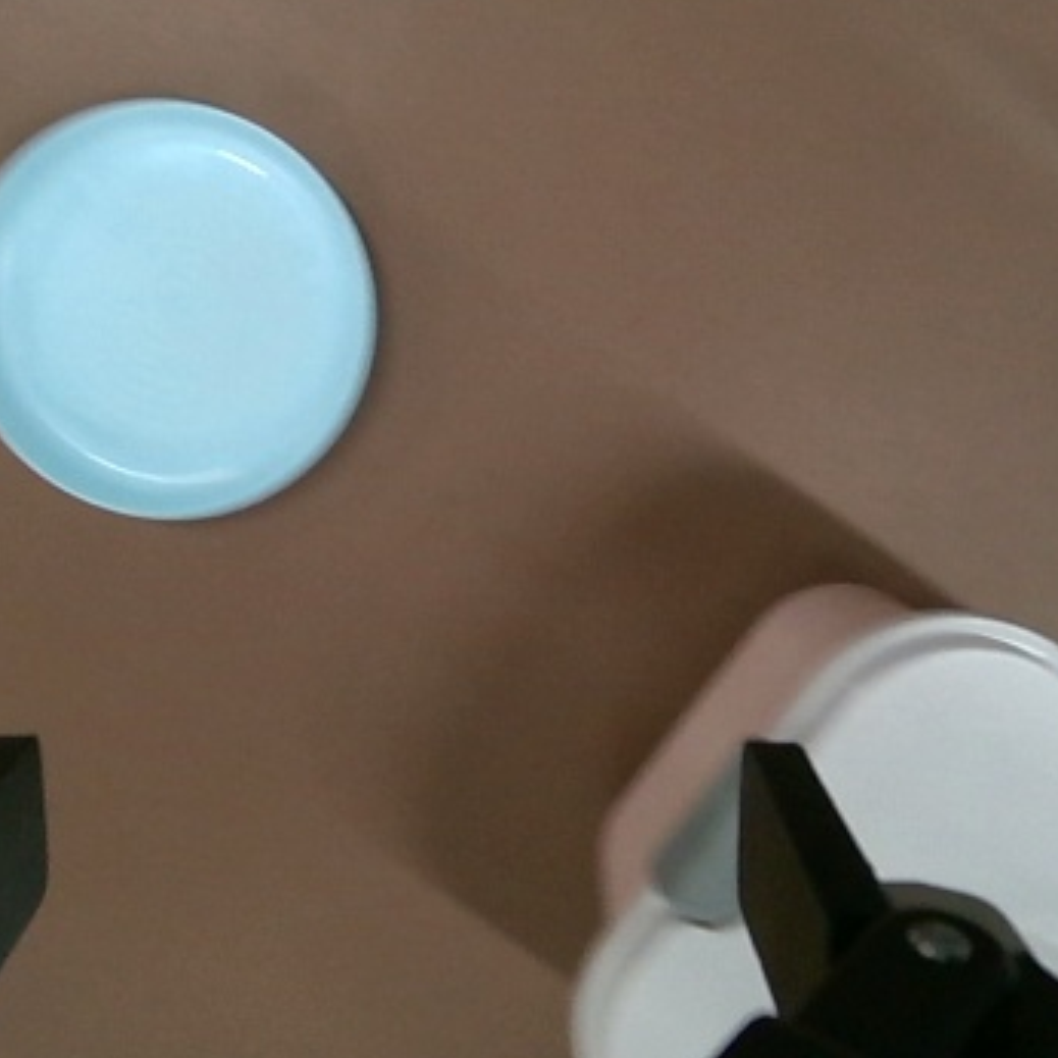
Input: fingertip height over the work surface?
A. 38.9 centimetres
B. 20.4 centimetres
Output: A
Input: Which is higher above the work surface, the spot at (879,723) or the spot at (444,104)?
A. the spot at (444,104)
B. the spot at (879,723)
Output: B
